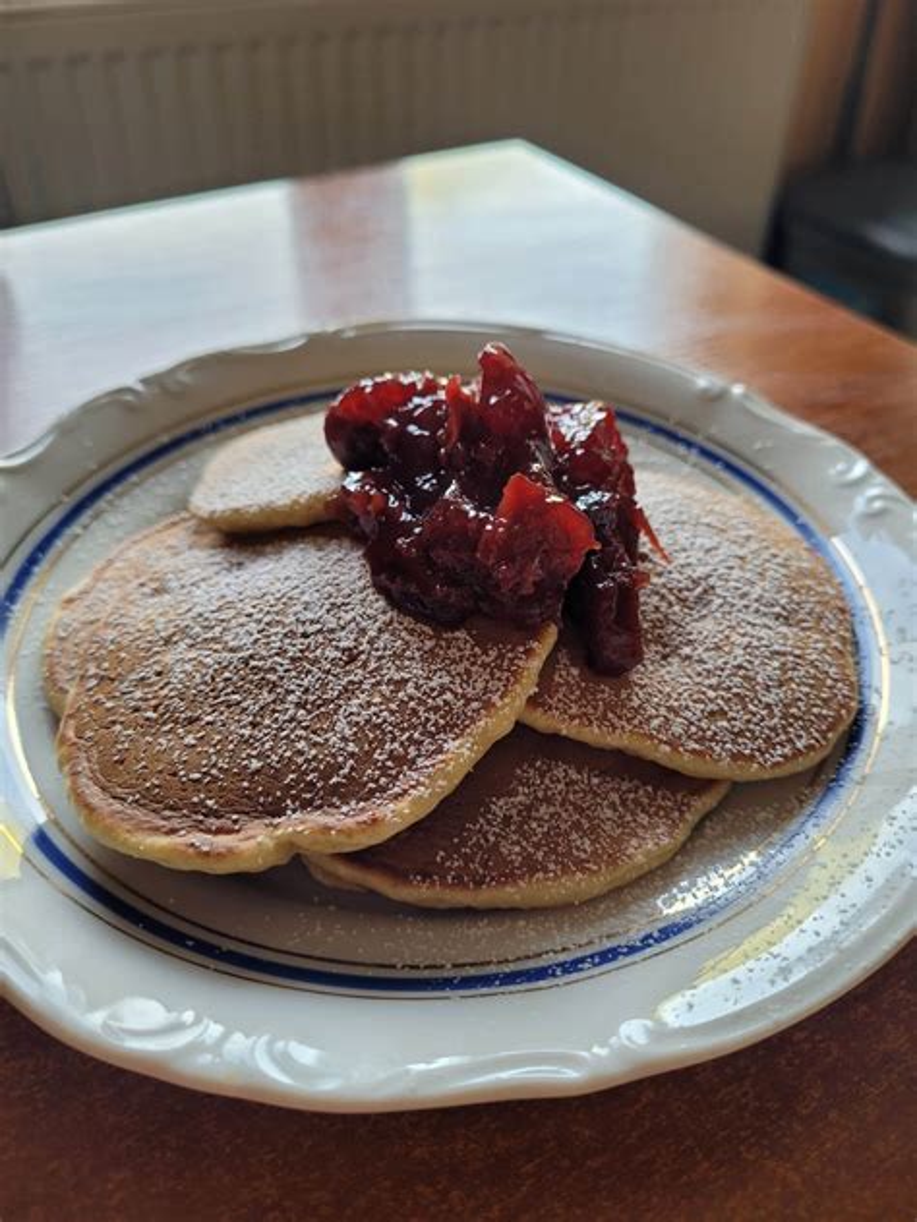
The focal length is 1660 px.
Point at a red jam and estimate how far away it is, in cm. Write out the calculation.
Position in the image: (492, 503)
Edges: (337, 399), (635, 600)
Span in the image = sqrt((635 - 337)**2 + (600 - 399)**2) = 359 px
Physical span ~ 9.4 cm
Depth = focal length * physical span / span in the image = 1660 * 9.4 / 359 = 43.5 cm
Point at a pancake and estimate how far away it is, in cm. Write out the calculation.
Position in the image: (273, 700)
Edges: (64, 712), (532, 685)
Span in the image = sqrt((532 - 64)**2 + (712 - 685)**2) = 469 px
Physical span ~ 11.5 cm
Depth = focal length * physical span / span in the image = 1660 * 11.5 / 469 = 40.7 cm
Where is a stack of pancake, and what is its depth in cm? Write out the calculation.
Position in the image: (416, 712)
Edges: (51, 695), (852, 700)
Span in the image = sqrt((852 - 51)**2 + (700 - 695)**2) = 801 px
Physical span ~ 19.9 cm
Depth = focal length * physical span / span in the image = 1660 * 19.9 / 801 = 41.2 cm
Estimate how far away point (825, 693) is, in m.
0.432
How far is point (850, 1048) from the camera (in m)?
0.371
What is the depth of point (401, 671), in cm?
40.9
